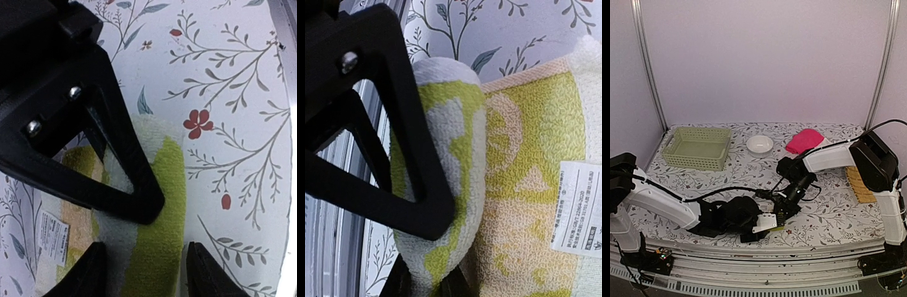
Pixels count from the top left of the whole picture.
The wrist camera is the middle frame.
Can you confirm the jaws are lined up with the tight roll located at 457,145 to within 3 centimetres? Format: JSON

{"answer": false}

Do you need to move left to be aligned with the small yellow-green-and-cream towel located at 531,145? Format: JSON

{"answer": false}

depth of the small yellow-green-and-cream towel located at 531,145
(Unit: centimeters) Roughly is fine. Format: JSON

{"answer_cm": 9}

